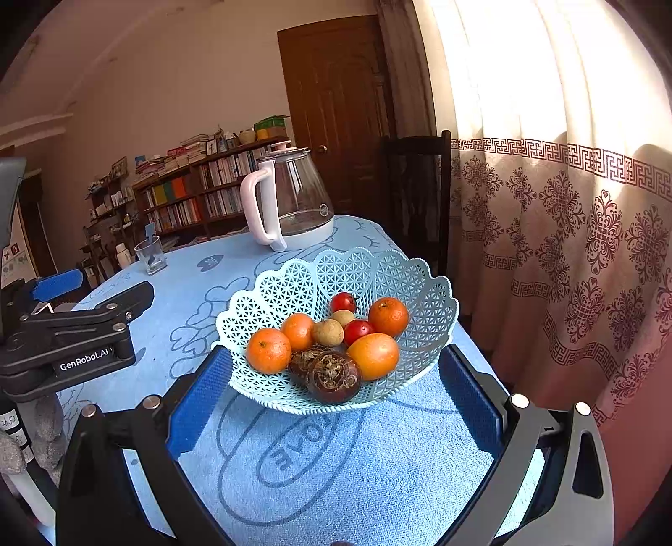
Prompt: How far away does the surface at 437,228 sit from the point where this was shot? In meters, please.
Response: About 1.204 m from the camera.

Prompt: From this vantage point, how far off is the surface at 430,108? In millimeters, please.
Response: It's 1250 mm away.

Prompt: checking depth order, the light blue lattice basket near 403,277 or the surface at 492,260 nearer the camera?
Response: Pretty sure it's the light blue lattice basket near 403,277.

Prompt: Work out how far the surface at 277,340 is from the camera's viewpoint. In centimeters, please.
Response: Roughly 20.5 cm from the viewpoint.

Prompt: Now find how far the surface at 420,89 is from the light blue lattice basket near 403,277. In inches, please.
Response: They're about 60.8 in apart.

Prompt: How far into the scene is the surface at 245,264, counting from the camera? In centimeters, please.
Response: It's roughly 45.8 cm from the lens.

